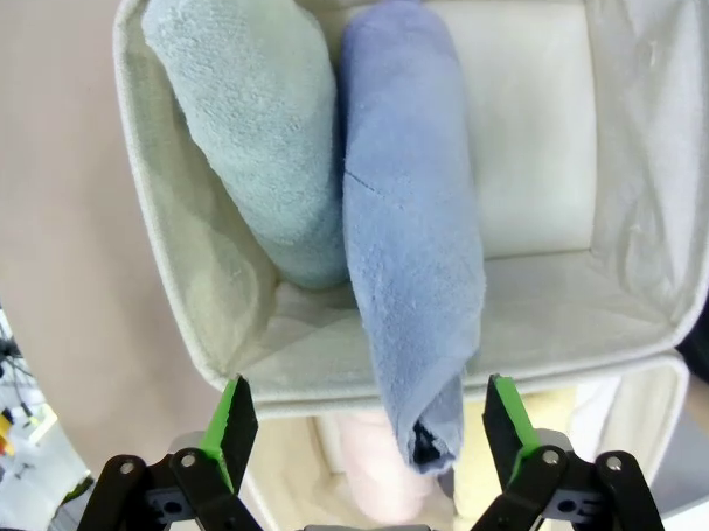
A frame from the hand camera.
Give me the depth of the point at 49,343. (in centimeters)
~39.1 cm
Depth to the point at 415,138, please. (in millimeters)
~183 mm
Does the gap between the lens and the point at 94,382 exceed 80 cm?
no
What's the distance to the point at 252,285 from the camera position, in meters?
~0.272 m
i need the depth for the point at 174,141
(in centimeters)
~18.7 cm
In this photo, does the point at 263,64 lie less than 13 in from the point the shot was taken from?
yes
